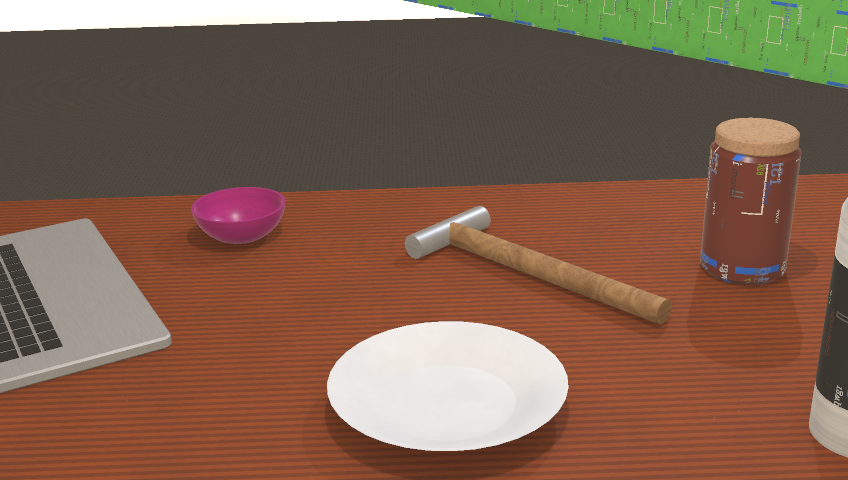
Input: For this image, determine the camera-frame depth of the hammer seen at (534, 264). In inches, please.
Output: It's 41.8 in away.
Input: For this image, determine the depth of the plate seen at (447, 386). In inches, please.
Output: It's 34.8 in away.
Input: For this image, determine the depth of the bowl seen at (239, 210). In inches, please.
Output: It's 48.1 in away.
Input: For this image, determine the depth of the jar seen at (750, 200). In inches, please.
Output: It's 39.7 in away.
